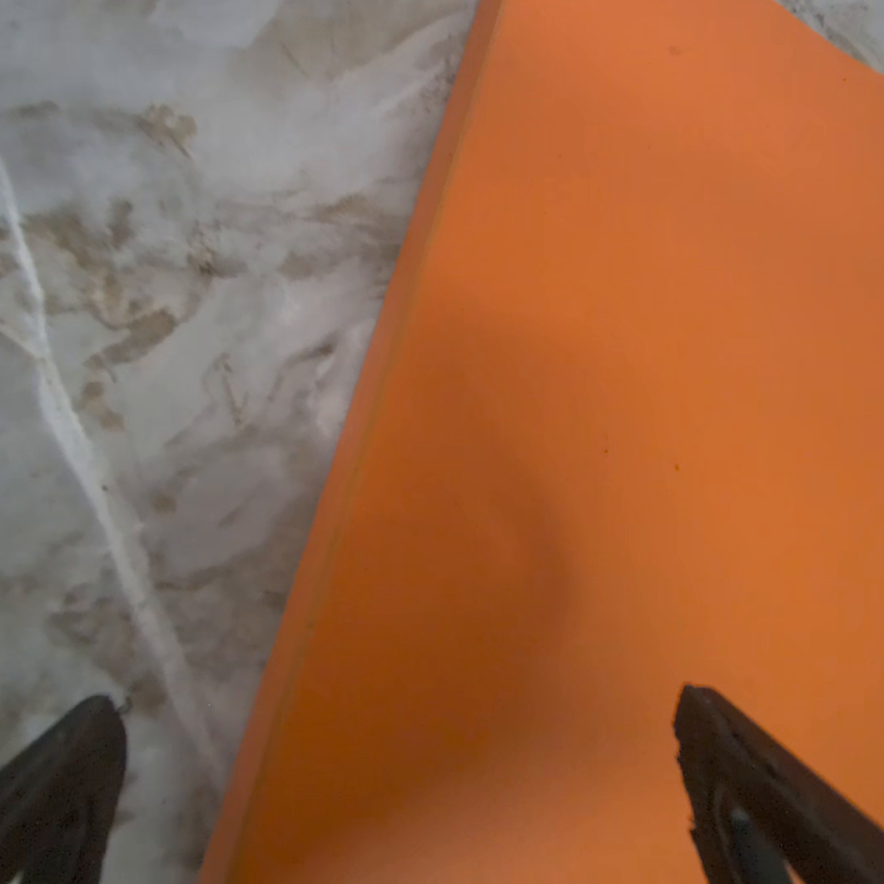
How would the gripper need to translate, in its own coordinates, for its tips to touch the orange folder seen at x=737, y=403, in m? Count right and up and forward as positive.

[0.090, 0.024, 0.069]

